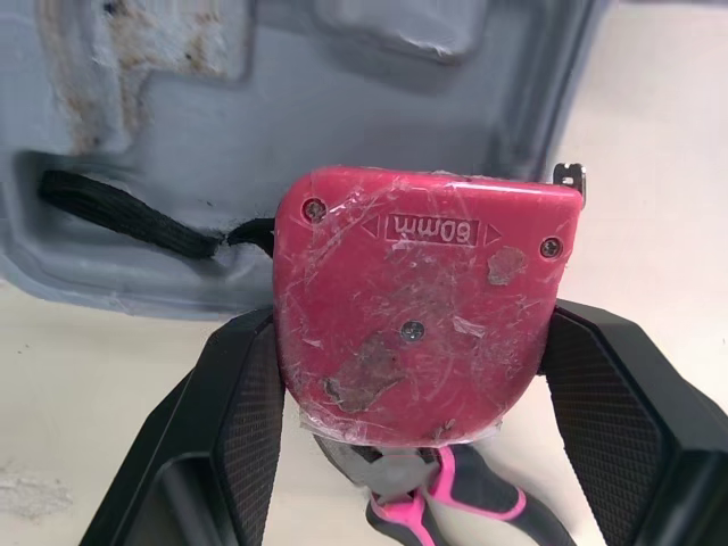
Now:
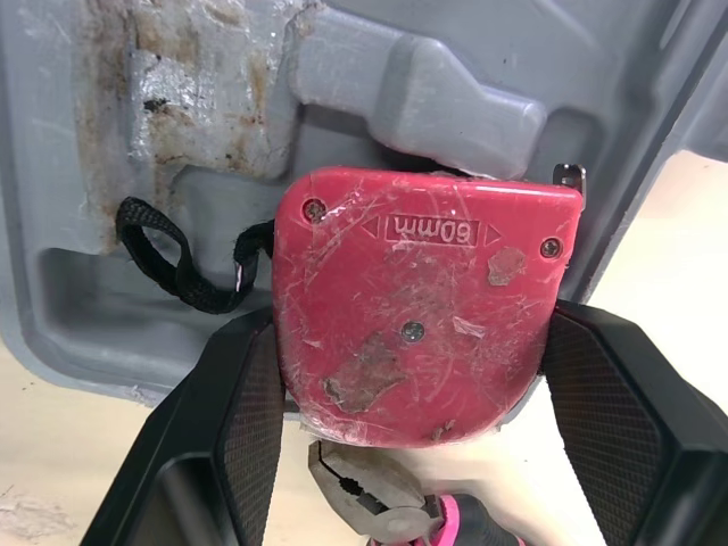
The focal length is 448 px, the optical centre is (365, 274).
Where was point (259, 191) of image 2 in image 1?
[223, 95]
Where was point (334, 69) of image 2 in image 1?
out of view
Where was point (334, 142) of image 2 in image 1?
[288, 37]
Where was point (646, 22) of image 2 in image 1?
out of view
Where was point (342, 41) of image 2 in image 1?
out of view
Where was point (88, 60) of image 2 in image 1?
out of view
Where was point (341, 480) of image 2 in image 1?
hidden
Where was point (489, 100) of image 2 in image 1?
out of view
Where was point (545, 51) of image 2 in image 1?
out of view
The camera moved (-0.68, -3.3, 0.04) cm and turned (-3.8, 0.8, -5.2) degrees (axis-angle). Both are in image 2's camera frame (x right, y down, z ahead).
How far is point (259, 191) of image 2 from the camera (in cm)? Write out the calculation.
Match in image 1: (223, 95)
Lens distortion: small
Without the rotation = (223, 95) rotated by (3.8, -0.8, 5.2) degrees = (230, 46)
Shift in y = 46 − 191 = -145 px
Pixels from centre = 46 − 274 = -228 px
Depth = (focal length × move down − pixels from centre × move ahead) ÷ shift = (448 × (-3.3) − (-228) × 0.04) ÷ (-145) = (-1478.4 − (-9.12)) ÷ (-145) = -1469.28 ÷ (-145) = 10.1 cm
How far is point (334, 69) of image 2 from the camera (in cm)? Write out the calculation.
Match in image 1: out of view, so can't triangulate
Depth by eye ≈ 8.4 cm
